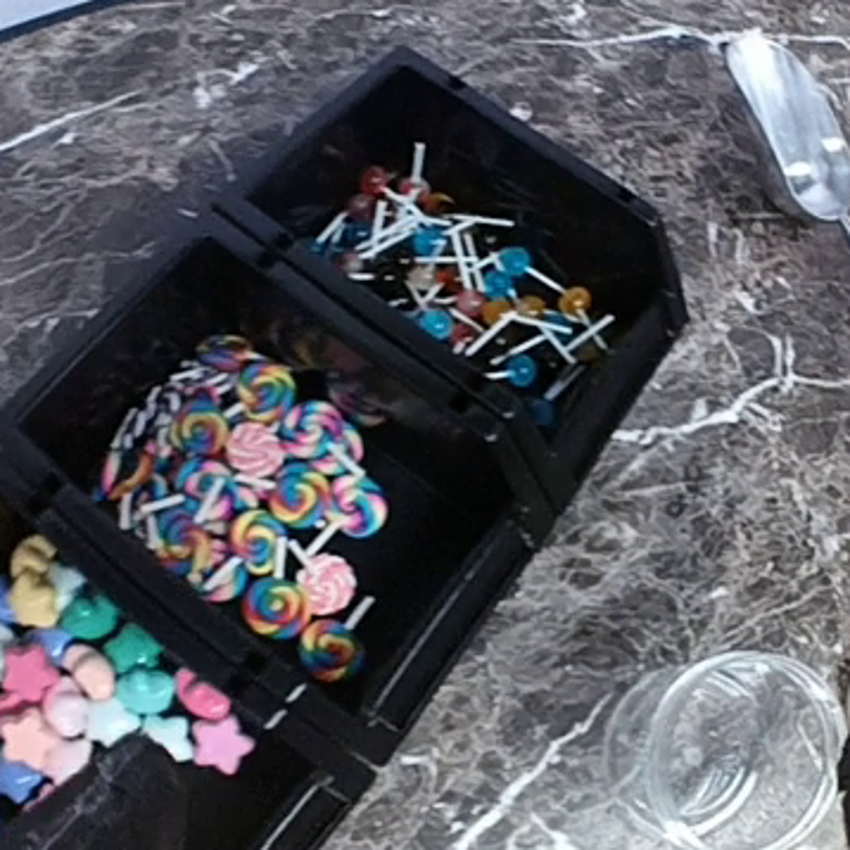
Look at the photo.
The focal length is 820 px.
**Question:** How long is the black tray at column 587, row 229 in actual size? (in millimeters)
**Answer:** Around 182 mm long.

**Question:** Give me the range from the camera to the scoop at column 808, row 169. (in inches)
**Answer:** Roughly 16.9 in from the viewpoint.

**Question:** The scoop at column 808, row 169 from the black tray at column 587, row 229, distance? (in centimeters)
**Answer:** Around 15.9 cm.

